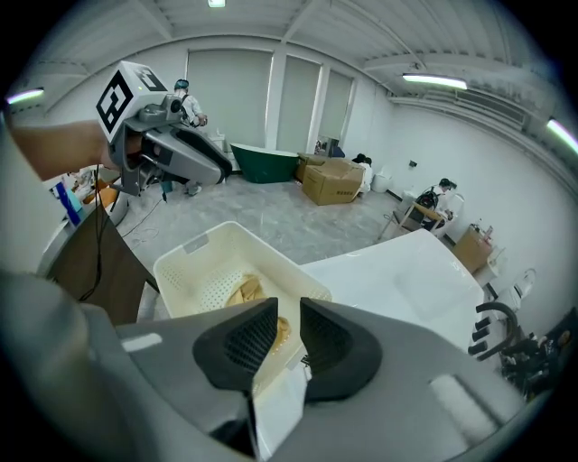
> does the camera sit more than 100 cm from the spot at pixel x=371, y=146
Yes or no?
yes
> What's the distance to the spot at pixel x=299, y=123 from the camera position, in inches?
104.0
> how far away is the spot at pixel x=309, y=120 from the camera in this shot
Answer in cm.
265.6
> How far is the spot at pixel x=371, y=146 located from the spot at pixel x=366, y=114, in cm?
94.8
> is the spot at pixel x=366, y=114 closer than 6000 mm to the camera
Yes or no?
yes
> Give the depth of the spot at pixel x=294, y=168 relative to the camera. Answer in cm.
276.8
